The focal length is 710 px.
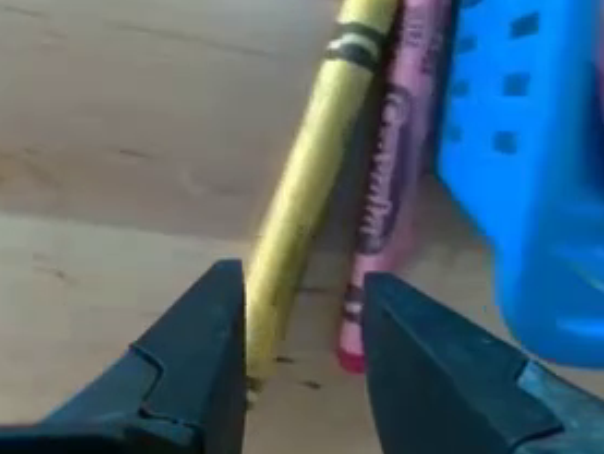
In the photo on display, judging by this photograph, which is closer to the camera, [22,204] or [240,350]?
[240,350]

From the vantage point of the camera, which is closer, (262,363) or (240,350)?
(240,350)

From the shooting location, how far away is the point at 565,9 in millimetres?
70

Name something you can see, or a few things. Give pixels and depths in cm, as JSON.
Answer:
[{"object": "yellow crayon", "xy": [312, 164], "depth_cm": 11.9}, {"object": "blue basket", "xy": [528, 108], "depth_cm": 7.6}, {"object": "maroon crayon", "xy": [393, 132], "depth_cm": 12.0}]

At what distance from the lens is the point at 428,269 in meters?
0.132

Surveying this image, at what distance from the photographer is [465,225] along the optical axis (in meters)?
0.132

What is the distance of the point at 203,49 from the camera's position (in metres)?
0.116

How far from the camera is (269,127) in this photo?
12.1 centimetres

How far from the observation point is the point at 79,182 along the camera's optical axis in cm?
11.6

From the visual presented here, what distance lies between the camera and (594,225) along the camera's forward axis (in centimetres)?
13.0

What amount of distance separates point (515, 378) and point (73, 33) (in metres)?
0.084

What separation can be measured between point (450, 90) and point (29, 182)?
7.1 centimetres

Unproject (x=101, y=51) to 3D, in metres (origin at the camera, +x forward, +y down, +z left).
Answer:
(0.113, -0.029, 0.033)

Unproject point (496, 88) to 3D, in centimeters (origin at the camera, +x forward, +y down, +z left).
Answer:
(9.1, -1.8, -2.5)

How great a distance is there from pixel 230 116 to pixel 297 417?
0.185ft

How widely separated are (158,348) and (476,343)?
0.117 feet

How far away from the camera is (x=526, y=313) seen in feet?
0.239
